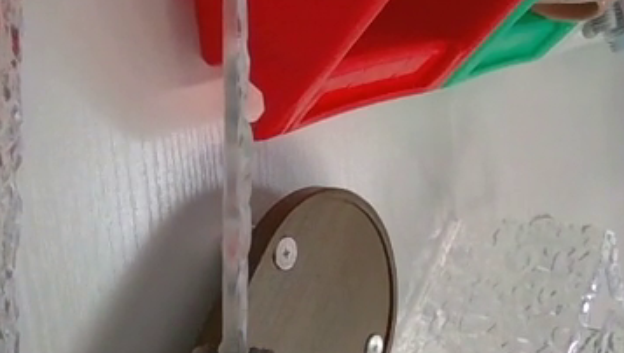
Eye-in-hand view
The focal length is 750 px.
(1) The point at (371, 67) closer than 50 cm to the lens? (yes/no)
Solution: yes
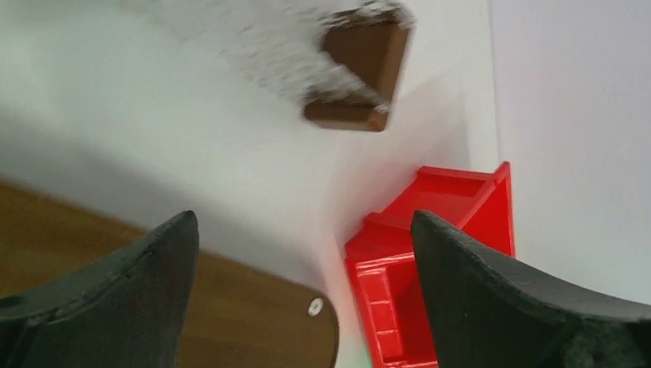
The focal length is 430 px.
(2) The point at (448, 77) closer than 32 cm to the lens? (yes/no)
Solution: no
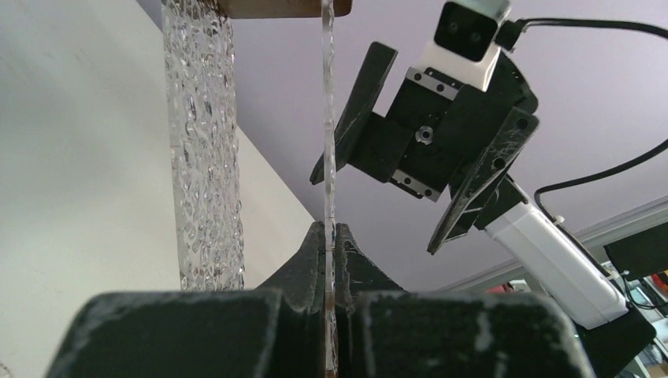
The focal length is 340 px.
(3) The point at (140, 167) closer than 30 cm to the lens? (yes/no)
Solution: no
